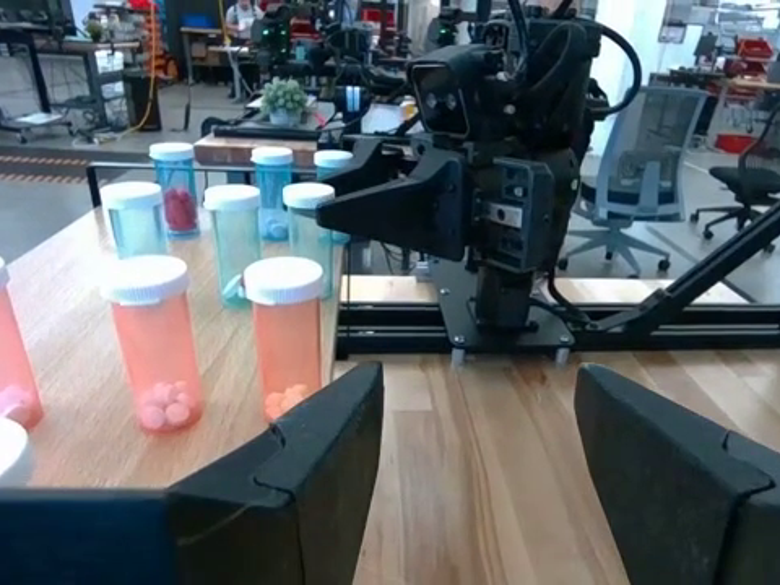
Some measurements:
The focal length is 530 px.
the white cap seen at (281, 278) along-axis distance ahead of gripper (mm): 70
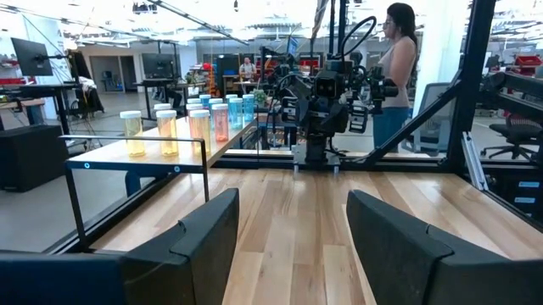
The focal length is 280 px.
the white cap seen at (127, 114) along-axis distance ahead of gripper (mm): 269
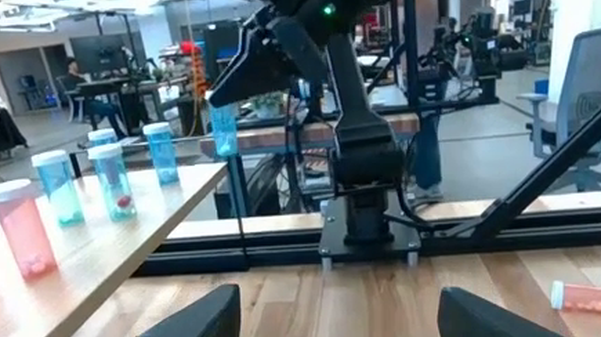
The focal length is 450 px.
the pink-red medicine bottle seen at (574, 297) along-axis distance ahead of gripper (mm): 287
